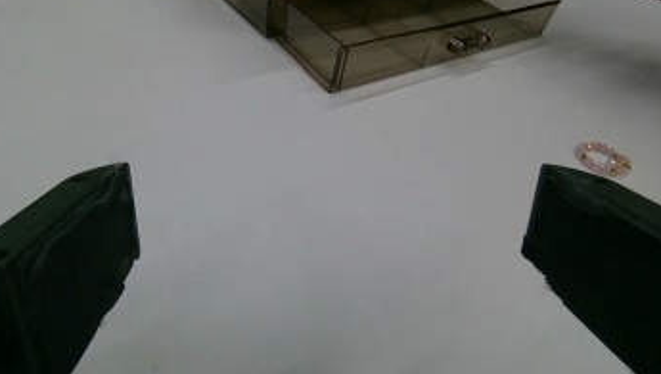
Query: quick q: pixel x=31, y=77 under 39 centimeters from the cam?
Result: Yes.
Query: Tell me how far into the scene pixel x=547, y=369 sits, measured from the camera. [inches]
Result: Approx. 6.0 inches.
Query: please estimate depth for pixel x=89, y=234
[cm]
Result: Approx. 7.3 centimeters.
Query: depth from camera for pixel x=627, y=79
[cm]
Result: Approx. 34.1 centimeters.
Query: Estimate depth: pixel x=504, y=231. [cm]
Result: Approx. 19.8 centimeters.
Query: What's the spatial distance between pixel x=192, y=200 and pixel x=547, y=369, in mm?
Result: Approx. 151 millimeters.
